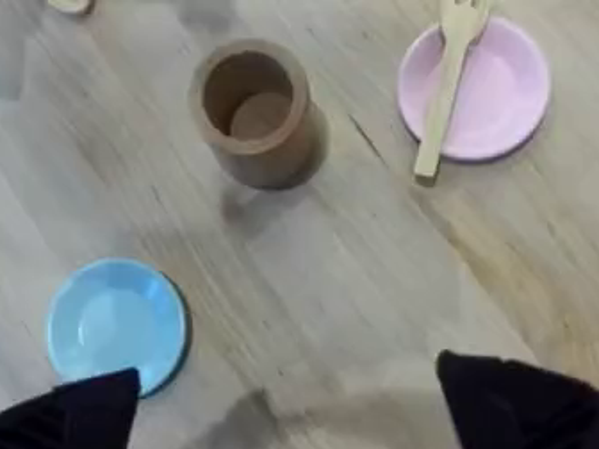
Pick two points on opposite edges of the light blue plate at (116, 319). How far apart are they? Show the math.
Actual span ≈ 8.0 cm
Edges: (51, 310), (187, 338)
Apparent span = √((187 - 51)² + (338 - 310)²) = 139 px
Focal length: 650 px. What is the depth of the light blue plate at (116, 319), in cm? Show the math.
Depth = focal length × actual span / apparent span = 650 × 8.0 / 139 = 37.4 cm
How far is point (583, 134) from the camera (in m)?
0.347
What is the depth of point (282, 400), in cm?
35.4
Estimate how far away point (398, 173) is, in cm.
35.7
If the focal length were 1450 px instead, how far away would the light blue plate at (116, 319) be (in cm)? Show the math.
Depth = focal length × actual span / apparent span = 1450 × 8.0 / 139 = 83.5 cm
